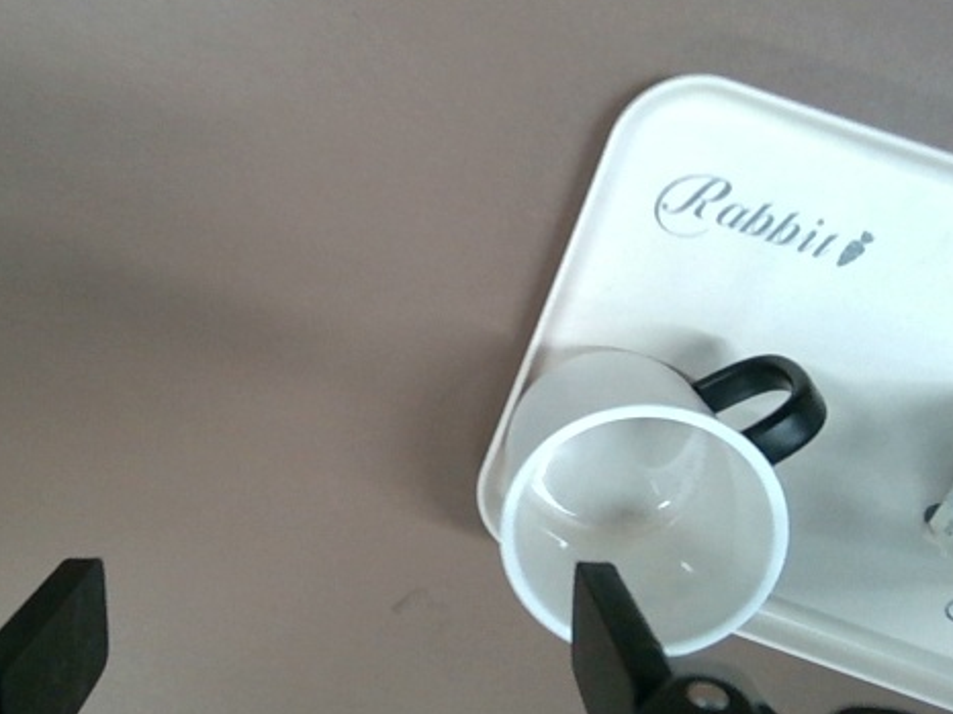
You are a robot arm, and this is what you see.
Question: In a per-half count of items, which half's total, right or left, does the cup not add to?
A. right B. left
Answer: B

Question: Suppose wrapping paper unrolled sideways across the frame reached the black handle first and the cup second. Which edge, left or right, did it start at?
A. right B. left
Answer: A

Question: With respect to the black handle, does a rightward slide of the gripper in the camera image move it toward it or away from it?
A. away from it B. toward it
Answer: B

